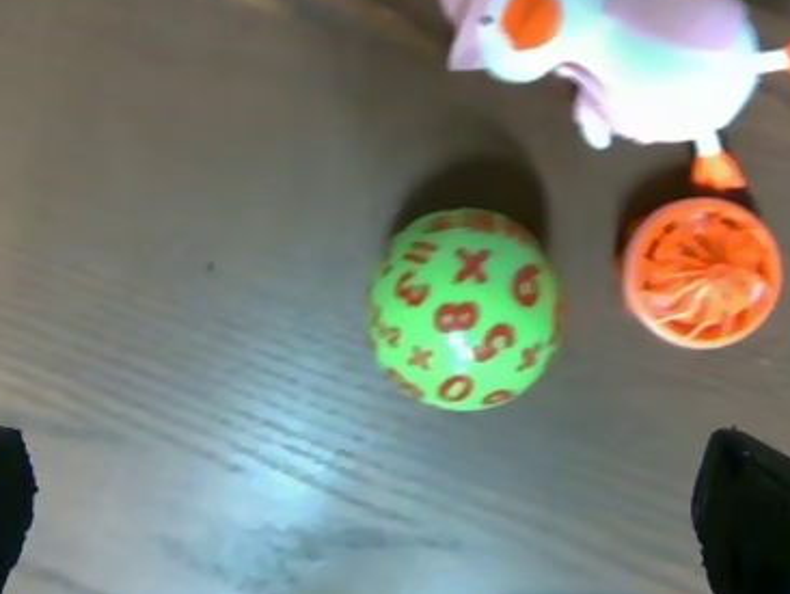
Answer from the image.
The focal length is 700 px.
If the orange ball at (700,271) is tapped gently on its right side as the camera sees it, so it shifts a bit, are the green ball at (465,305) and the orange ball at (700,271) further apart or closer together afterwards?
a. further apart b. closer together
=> b
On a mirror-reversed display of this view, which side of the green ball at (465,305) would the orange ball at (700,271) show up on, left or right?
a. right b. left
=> b
